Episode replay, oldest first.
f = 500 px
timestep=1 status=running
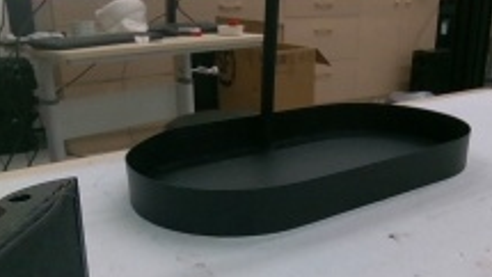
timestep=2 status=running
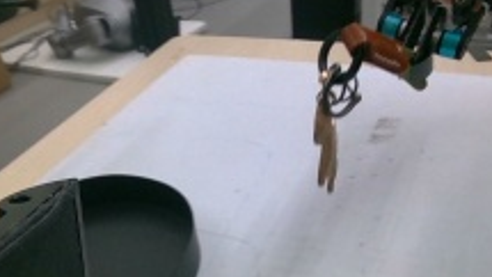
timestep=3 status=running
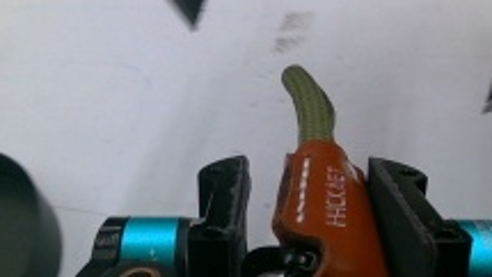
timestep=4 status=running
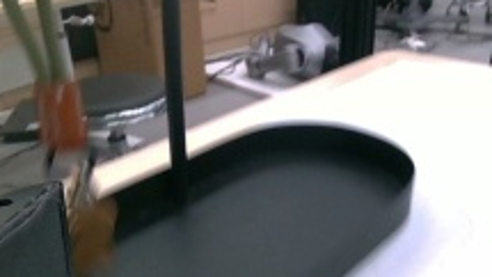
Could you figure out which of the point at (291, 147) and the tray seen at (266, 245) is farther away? point at (291, 147)
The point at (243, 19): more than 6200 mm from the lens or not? Nope.
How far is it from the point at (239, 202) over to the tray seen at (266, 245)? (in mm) 59
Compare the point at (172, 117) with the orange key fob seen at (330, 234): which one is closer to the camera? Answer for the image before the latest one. orange key fob seen at (330, 234)
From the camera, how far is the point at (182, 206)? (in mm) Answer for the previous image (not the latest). 291
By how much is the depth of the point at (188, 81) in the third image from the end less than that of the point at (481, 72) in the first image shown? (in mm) 904
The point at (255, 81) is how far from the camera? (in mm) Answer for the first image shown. 2513
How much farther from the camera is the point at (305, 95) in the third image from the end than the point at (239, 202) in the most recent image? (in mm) 187
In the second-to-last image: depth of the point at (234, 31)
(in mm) 399
